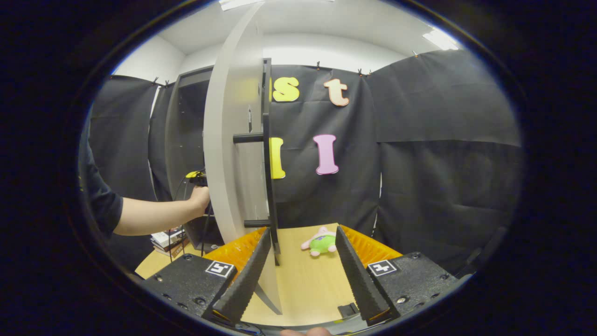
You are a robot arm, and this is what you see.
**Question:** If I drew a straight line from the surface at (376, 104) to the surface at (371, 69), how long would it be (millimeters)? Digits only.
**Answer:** 416

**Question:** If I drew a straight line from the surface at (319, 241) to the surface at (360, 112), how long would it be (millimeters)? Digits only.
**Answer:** 966

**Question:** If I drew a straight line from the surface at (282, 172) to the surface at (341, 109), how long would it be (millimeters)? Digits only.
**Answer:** 635

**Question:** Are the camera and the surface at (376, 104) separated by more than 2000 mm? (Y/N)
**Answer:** N.

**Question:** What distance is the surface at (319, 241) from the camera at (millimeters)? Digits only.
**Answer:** 544

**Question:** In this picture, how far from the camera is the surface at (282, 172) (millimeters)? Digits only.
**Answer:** 893

